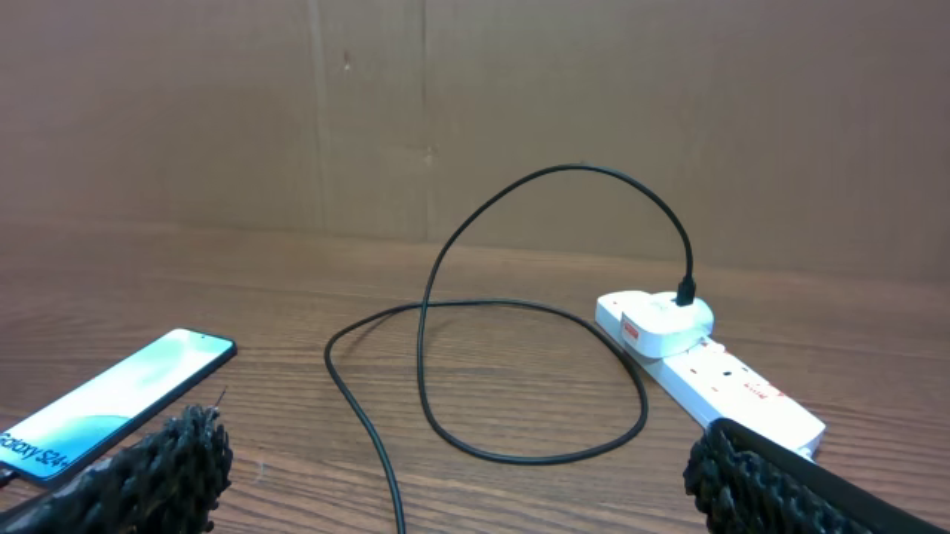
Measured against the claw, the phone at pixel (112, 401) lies left.
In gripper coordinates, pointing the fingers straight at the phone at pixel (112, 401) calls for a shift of 27.1cm to the left and 17.1cm down.
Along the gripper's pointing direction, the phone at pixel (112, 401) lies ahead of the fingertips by 21.0cm.
